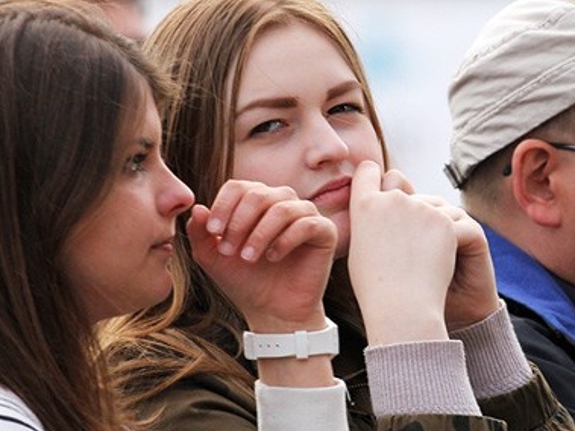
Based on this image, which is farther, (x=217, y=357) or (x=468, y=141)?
(x=468, y=141)

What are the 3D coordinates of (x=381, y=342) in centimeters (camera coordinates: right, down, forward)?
(13, 17, 502)

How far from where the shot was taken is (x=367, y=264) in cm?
514

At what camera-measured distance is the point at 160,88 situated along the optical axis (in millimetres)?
4892

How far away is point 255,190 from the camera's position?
479 cm

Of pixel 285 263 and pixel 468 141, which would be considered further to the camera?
pixel 468 141

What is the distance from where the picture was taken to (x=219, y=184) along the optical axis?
5.66 meters

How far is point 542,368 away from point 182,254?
61 cm

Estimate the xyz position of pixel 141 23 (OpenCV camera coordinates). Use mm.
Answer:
(-396, -522, 10110)

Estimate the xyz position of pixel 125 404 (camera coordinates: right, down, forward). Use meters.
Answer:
(-0.22, 0.26, 5.08)

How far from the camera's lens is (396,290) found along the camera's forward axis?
5.08m

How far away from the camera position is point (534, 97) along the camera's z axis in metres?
6.24

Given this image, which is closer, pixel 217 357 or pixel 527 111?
pixel 217 357

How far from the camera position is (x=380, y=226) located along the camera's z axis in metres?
5.21

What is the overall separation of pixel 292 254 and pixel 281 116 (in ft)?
2.81

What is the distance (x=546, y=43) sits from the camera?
6.31 m

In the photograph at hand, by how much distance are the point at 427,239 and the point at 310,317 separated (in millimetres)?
431

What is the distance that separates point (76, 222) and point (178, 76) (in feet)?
3.71

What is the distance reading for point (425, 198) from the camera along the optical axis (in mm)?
5335

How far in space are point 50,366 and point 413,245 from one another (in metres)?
0.84

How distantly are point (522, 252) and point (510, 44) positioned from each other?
38 centimetres
